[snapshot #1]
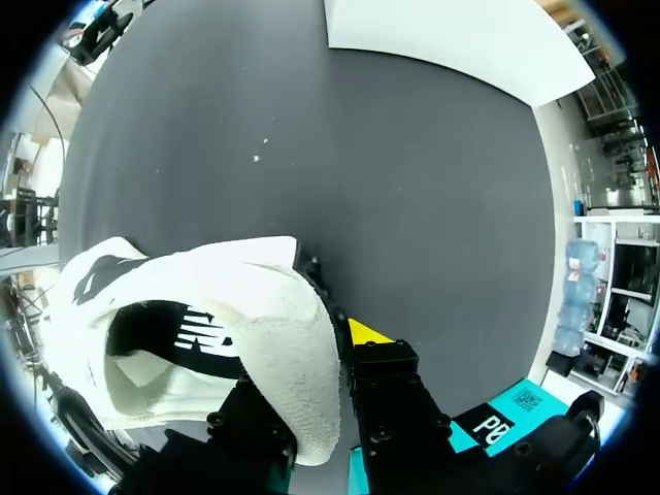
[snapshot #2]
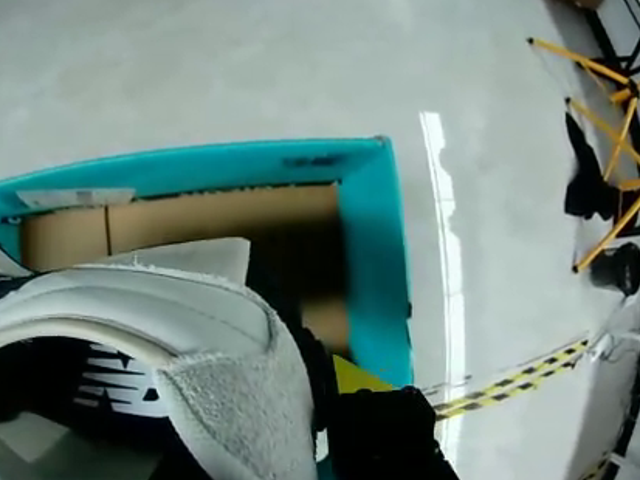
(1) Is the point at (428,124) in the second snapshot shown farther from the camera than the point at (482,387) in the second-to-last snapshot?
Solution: yes
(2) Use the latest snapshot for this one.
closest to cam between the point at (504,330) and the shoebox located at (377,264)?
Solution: the shoebox located at (377,264)
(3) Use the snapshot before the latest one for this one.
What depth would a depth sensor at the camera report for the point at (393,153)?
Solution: 151mm
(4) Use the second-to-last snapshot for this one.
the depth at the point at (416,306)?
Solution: 158mm
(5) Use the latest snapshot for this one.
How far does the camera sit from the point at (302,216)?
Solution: 334mm
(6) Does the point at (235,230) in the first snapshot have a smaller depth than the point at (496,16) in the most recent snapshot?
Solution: yes
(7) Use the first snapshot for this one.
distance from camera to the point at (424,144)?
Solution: 154mm
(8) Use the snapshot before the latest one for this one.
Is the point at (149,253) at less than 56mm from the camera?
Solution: no
